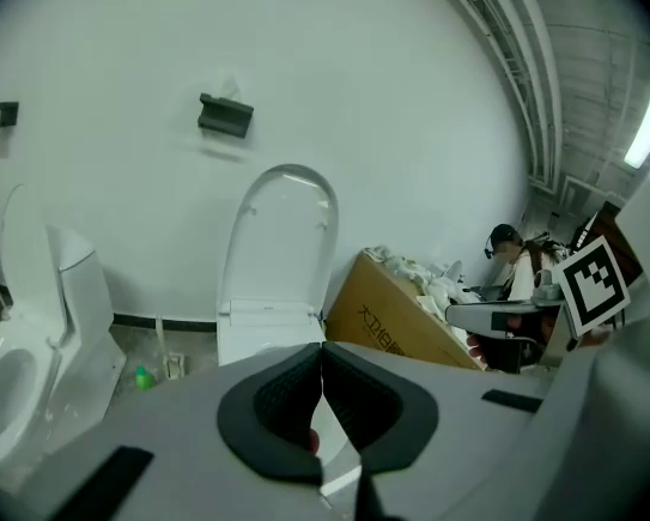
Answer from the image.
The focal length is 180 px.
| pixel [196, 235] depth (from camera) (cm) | 61.4 |
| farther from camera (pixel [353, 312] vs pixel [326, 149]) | pixel [353, 312] |
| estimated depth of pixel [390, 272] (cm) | 92.1 |
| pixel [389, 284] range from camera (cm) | 81.3 |
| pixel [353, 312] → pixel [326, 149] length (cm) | 82.4 |
